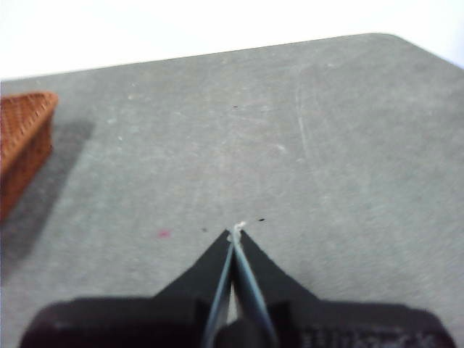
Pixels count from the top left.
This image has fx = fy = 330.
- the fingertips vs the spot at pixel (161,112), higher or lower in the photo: lower
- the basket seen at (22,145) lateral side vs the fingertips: left
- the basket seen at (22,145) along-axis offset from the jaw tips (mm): 204
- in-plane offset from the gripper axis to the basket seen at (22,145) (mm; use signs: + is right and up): (-217, -21)
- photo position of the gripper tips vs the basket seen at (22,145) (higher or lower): lower
